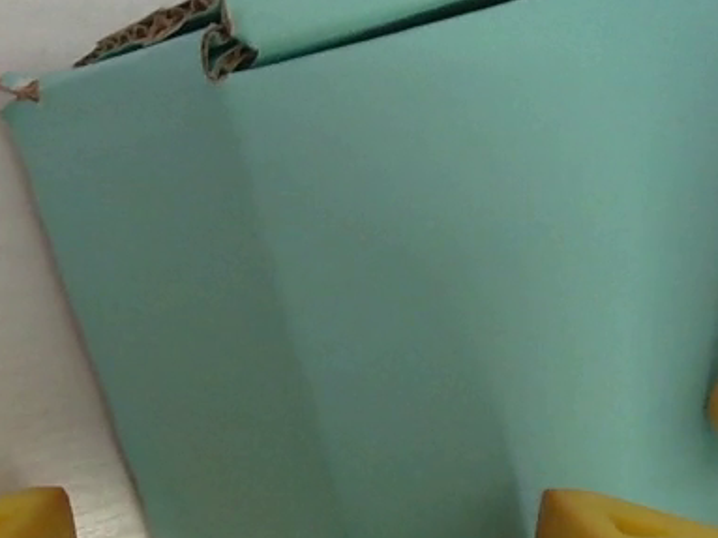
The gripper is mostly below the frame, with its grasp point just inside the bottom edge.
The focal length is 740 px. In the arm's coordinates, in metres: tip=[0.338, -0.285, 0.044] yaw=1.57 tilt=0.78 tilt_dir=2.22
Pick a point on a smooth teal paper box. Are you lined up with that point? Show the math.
Smooth teal paper box: pixel (460, 270)
Where the gripper would land if it went straight down: (317, 523)
Error right in the picture ≈ 0.010 m
Error up in the picture ≈ 0.032 m
Picture right, in the arm's axes = (cos(yaw), sin(yaw)) = (cos(1.57), sin(1.57)) = (0.001, 1.000)
Picture up, in the arm's axes = (-sin(yaw), cos(yaw)) = (-1.000, 0.001)
Move = error right × picture right + error up × picture up = 0.010 × (0.001, 1.000) + 0.032 × (-1.000, 0.001) = (-0.032, 0.010) m
New position = tip + move = (0.338, -0.285) + (-0.032, 0.010) = (0.306, -0.275) m
Length of the move = √((-0.032)² + 0.010²) = 0.034 m
Lined up (within 0.02 m)? 0.034 ≥ 0.02, so no
